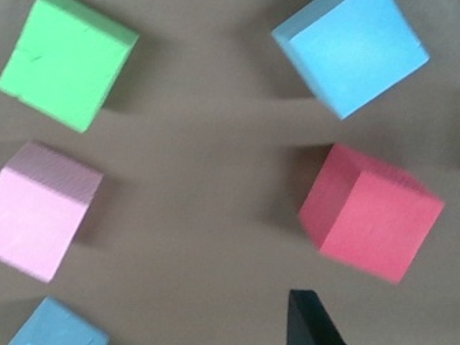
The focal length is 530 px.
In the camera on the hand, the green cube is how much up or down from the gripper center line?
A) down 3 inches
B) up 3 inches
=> B) up 3 inches
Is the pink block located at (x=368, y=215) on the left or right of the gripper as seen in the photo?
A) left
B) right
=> B) right
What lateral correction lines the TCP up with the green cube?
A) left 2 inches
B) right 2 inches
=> A) left 2 inches
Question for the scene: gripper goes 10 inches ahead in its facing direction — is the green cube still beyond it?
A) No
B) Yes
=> A) No
